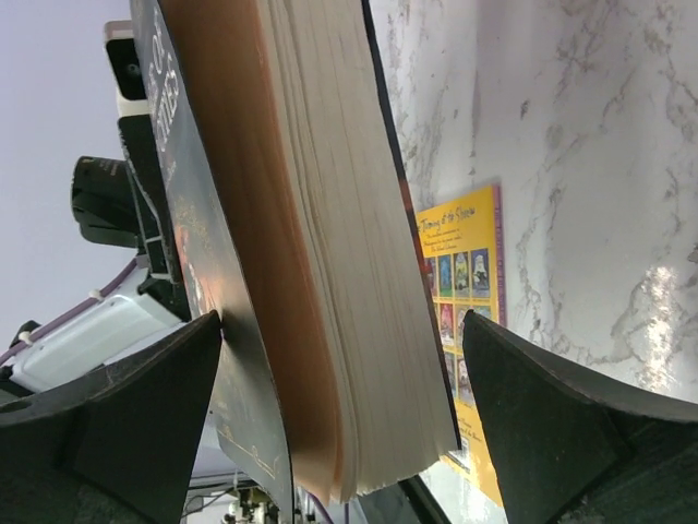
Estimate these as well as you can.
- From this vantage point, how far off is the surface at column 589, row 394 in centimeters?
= 7.8
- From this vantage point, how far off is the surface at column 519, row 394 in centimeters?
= 10.0
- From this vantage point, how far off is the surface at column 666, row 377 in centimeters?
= 16.0
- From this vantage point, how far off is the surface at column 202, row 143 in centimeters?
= 12.2
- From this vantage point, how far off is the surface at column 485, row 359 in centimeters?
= 12.4
